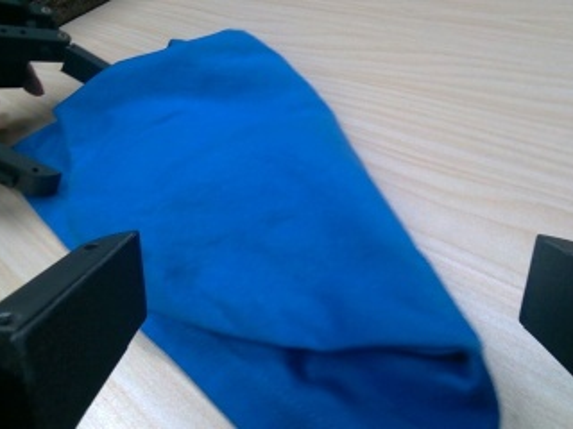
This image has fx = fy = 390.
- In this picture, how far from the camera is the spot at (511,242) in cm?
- 15.8 cm, roughly.
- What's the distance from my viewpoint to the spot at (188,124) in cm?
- It's roughly 23.8 cm from the lens.
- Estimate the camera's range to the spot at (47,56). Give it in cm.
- It's 26.0 cm away.
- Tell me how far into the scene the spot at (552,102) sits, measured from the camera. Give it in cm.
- I'd estimate 20.6 cm.
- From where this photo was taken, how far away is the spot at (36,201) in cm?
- The spot at (36,201) sits about 22.7 cm away.
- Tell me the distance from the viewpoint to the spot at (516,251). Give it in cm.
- Roughly 15.5 cm from the viewpoint.
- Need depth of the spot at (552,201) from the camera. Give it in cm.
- Depth: 16.6 cm.
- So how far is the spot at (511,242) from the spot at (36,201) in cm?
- Around 24.8 cm.
